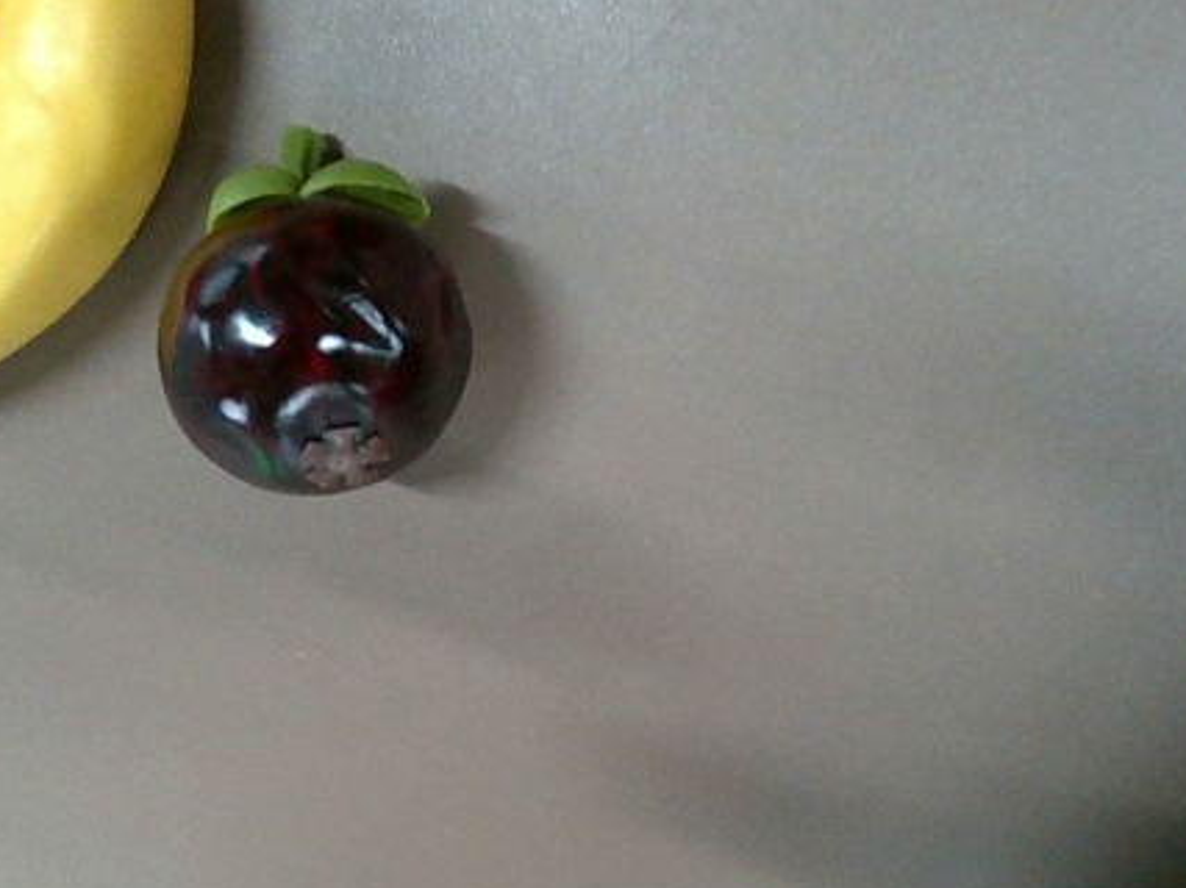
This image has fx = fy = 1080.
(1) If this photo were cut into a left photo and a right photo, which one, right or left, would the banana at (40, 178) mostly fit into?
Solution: left
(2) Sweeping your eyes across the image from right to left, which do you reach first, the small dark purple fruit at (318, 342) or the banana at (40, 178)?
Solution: the small dark purple fruit
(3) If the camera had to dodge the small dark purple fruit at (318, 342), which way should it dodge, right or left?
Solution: right
